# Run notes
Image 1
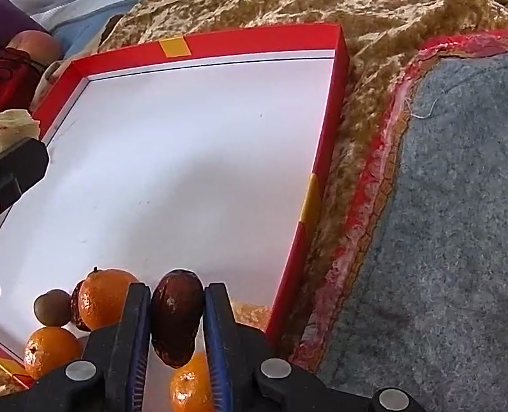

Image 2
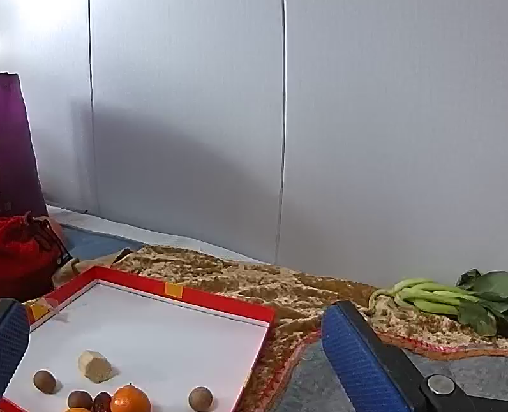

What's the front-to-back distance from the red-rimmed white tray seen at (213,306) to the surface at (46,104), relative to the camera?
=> approximately 0.264 m
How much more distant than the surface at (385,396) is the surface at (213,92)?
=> approximately 0.511 m
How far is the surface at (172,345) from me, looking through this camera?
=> approximately 0.413 m
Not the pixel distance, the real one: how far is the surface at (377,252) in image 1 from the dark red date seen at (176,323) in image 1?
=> approximately 0.103 m
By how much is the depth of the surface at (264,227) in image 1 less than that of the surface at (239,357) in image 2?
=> 0.206 m
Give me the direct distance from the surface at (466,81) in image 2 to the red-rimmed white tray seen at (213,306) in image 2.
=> approximately 0.439 m
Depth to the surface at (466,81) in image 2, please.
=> approximately 0.440 m
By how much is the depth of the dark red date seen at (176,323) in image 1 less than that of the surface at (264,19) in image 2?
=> 0.411 m
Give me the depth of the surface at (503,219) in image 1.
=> approximately 0.161 m
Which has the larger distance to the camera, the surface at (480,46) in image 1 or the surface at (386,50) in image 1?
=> the surface at (386,50) in image 1
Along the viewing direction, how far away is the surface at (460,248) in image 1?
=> approximately 0.165 m
